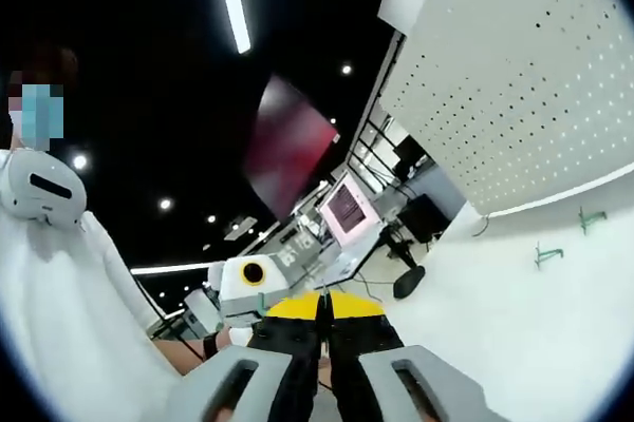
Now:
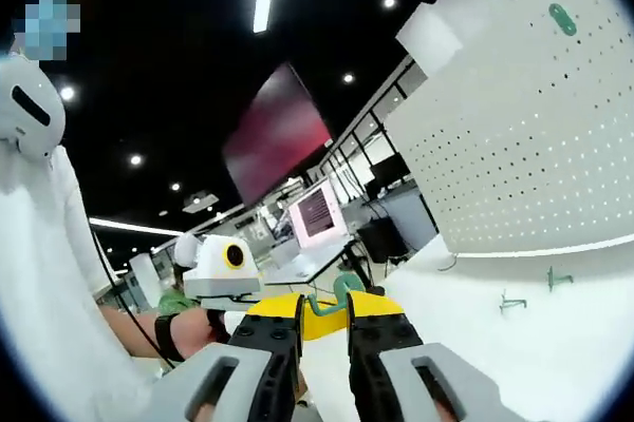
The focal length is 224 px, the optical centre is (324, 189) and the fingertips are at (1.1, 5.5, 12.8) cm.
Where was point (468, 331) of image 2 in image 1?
[507, 294]
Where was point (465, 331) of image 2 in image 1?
[504, 295]
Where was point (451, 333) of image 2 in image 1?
[491, 299]
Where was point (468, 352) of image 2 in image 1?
[509, 317]
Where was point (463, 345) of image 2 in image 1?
[503, 310]
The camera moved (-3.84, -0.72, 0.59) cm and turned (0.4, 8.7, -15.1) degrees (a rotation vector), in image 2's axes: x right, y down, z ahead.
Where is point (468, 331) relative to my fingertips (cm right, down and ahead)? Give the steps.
In image 1: (507, 294)
Lens distortion: large, but it mostly cancels out here
Corrected for the turn = (507, 294) rotated by (-0.4, -8.7, 15.1) degrees = (428, 322)
Parallax in x = 428 − 468 = -40 px
Pixels from centre = 428 − 324 = 104 px
Depth = (focal length × move right − pixels from centre × move ahead) / parallax = (224 × (-3.84) − 104 × 0.59) / (-40) = (-860.16 − 61.36) / (-40) = -921.52 / (-40) = 23.0 cm
Right of the camera ≈ 21.4 cm
Down from the camera ≈ 21.3 cm
From the fingertips = (right, down, depth) − fingertips = (21.4, 21.3, 23.0) − (1.1, 5.5, 12.8) = (20.3, 15.8, 10.2) cm
Is that point where the fingertips would close? no
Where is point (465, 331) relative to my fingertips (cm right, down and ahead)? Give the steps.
In image 1: (504, 295)
Lens distortion: large, but it mostly cancels out here
Corrected for the turn = (504, 295) rotated by (-0.4, -8.7, 15.1) degrees = (425, 323)
Parallax in x = 425 − 465 = -40 px
Pixels from centre = 425 − 324 = 101 px
Depth = (focal length × move right − pixels from centre × move ahead) / parallax = (224 × (-3.84) − 101 × 0.59) / (-40) = (-860.16 − 59.59) / (-40) = -919.75 / (-40) = 23.0 cm
Right of the camera ≈ 20.7 cm
Down from the camera ≈ 21.1 cm
From the fingertips = (right, down, depth) − fingertips = (20.7, 21.1, 23.0) − (1.1, 5.5, 12.8) = (19.6, 15.6, 10.2) cm
Is that point where the fingertips would close? no
